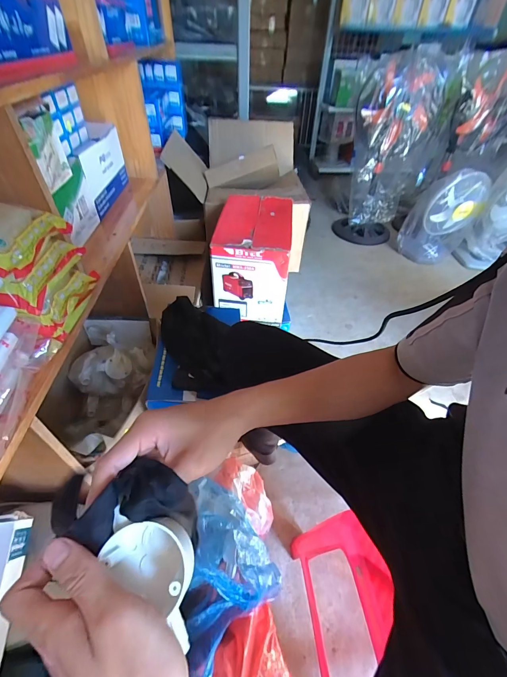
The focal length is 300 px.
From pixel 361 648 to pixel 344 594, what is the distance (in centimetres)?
10.3

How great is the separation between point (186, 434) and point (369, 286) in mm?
1632

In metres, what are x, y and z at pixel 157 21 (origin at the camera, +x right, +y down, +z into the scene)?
(-0.370, -1.216, 1.170)

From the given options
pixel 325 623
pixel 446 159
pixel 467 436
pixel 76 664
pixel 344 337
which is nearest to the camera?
pixel 76 664

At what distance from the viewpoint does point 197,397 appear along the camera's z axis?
2.070 ft

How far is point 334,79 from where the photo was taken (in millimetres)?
2102

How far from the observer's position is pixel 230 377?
646mm

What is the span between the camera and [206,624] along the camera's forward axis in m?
0.544

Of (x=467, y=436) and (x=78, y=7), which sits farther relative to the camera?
(x=78, y=7)

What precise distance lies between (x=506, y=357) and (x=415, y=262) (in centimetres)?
186.2

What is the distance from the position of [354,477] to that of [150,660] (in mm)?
330

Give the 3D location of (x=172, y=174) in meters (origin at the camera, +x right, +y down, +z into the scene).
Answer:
(-0.312, -0.633, 1.175)

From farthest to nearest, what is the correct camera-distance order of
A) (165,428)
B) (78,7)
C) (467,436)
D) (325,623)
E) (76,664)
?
(325,623)
(78,7)
(467,436)
(165,428)
(76,664)

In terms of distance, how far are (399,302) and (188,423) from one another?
5.258ft

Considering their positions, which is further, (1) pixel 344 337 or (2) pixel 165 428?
(1) pixel 344 337

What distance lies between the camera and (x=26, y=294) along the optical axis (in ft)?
1.326

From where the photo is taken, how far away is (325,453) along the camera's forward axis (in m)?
0.451

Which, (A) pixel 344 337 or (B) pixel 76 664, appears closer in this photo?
(B) pixel 76 664

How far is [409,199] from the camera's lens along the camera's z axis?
6.888 ft

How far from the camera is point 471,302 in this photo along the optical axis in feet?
0.968

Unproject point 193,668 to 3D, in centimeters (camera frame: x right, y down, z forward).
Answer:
(-9.4, 51.6, 47.8)

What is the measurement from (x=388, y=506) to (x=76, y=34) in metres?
1.094

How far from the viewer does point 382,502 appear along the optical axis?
1.346ft
